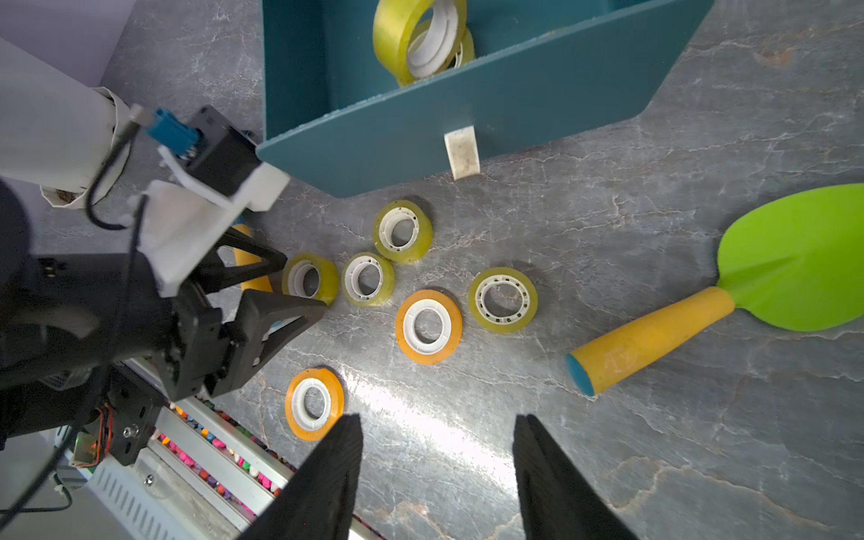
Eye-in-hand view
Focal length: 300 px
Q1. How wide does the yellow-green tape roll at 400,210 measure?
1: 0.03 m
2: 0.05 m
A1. 2

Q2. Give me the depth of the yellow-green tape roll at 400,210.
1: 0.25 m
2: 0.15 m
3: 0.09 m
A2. 1

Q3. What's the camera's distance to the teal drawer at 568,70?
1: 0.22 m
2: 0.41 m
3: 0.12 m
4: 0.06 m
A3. 3

